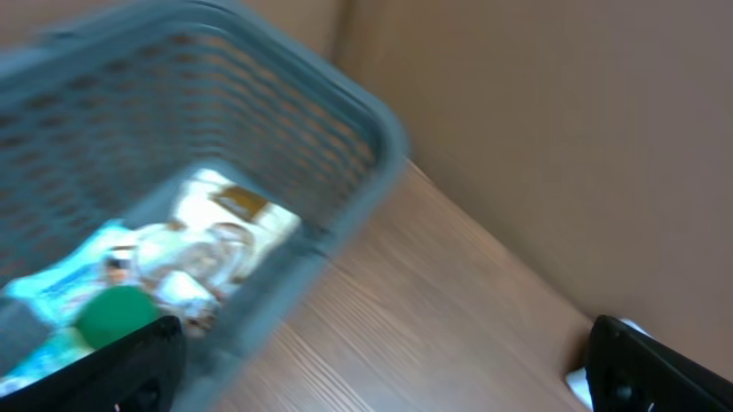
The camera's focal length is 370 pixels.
| range to the basket @ (166, 89) from gripper tips | 43.1 centimetres |
